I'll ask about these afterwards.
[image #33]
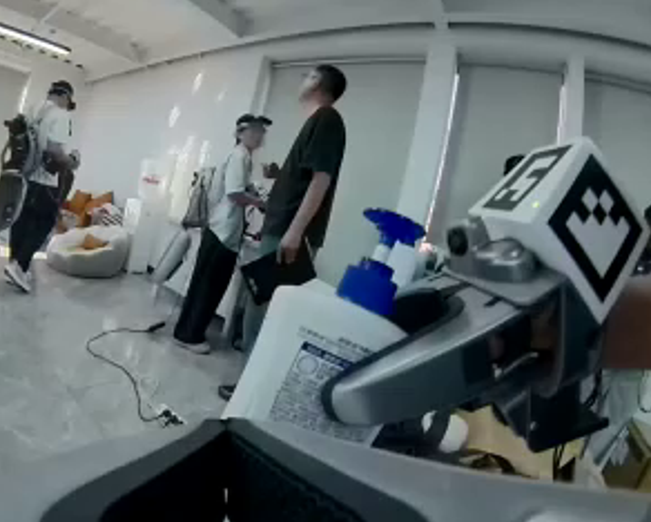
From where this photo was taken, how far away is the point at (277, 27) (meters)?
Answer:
Approximately 2.8m.
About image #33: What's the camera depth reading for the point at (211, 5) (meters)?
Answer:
The camera is 2.5m from the point at (211, 5).
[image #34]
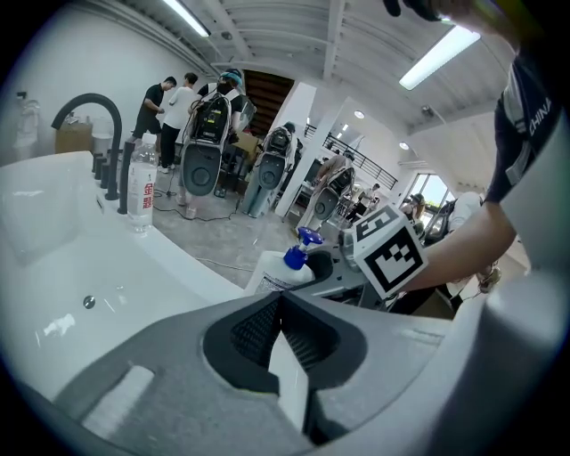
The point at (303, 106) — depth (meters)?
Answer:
Depth: 2.8m.
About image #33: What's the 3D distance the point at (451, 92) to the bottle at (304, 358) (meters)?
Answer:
Straight line: 2.7m.
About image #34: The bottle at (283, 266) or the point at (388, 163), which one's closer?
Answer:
The bottle at (283, 266) is in front.
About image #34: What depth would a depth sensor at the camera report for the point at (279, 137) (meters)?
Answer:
Maybe 1.5m.
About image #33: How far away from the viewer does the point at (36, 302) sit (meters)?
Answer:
The depth is 1.8m.
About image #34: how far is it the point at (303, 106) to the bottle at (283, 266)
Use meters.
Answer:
Roughly 4.1m in a straight line.
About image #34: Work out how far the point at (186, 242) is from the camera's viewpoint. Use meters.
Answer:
Maybe 1.0m.
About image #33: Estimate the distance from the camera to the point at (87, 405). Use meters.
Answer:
1.2m from the camera.
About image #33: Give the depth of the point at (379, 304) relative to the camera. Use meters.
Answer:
Approximately 0.2m.
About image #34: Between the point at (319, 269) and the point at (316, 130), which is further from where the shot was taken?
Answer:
The more distant is the point at (316, 130).
